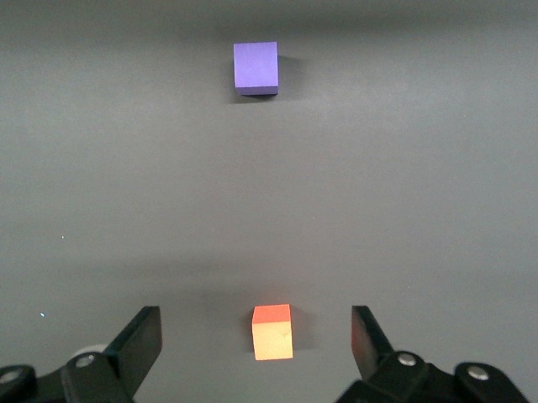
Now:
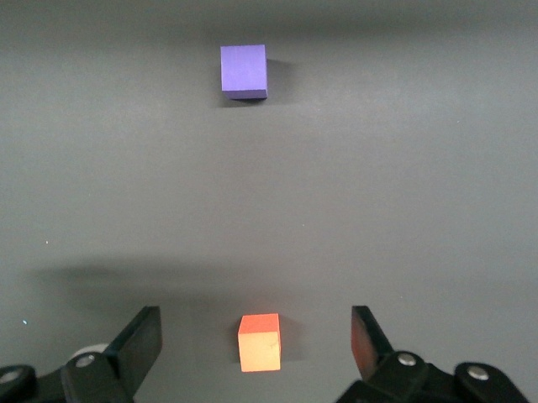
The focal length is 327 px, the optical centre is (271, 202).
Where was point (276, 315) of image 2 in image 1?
[287, 305]
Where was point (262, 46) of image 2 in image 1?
[274, 43]
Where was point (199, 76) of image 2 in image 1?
[211, 73]
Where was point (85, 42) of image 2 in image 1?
[97, 39]
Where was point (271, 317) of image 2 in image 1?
[282, 308]
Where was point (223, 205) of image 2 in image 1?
[235, 199]
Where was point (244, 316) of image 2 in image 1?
[256, 307]
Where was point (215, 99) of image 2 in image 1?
[227, 95]
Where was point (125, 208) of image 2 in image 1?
[139, 203]
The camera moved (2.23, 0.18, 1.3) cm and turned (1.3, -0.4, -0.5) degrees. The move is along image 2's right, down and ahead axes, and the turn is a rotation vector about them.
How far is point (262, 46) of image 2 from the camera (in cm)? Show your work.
Match in image 1: (274, 43)
Lens distortion: small
With the camera's turn undone = (274, 43) rotated by (-1.3, 0.4, 0.5) degrees = (278, 52)
Parallax in x = 278 − 262 = 16 px
Pixels from centre = 278 − 271 = 7 px
Depth = (focal length × move right − pixels from centre × move ahead) ÷ parallax = (327 × 2.23 − 7 × 1.3) ÷ 16 = (729.21 − 9.1) ÷ 16 = 720.11 ÷ 16 = 45.0 cm
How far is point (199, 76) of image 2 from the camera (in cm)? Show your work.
Match in image 1: (211, 73)
Lens distortion: small
With the camera's turn undone = (211, 73) rotated by (-1.3, 0.4, 0.5) degrees = (215, 81)
Parallax in x = 215 − 199 = 16 px
Pixels from centre = 215 − 271 = -56 px
Depth = (focal length × move right − pixels from centre × move ahead) ÷ parallax = (327 × 2.23 − (-56) × 1.3) ÷ 16 = (729.21 − (-72.8)) ÷ 16 = 802.01 ÷ 16 = 50.1 cm
